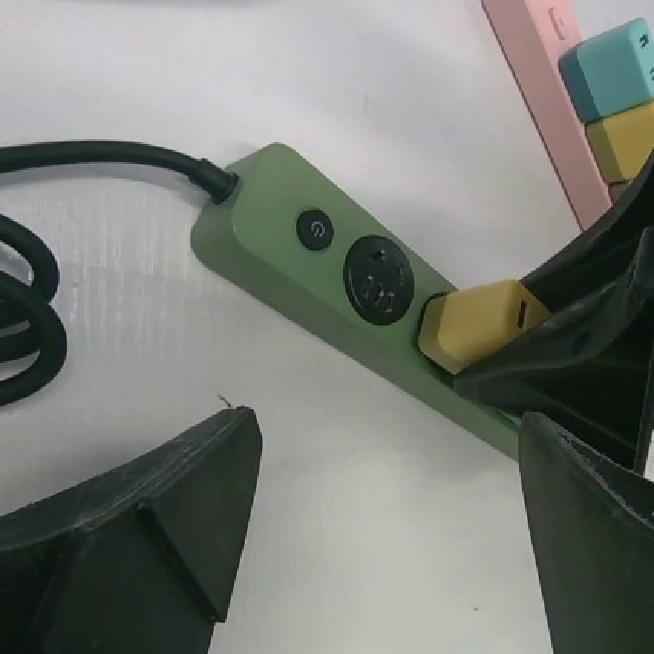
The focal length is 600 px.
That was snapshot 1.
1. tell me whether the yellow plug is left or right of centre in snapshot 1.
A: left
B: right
B
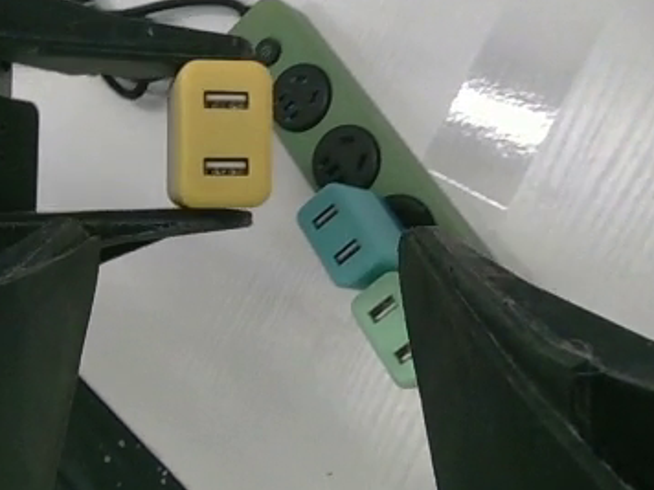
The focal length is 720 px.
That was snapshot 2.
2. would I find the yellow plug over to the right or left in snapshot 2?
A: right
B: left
B
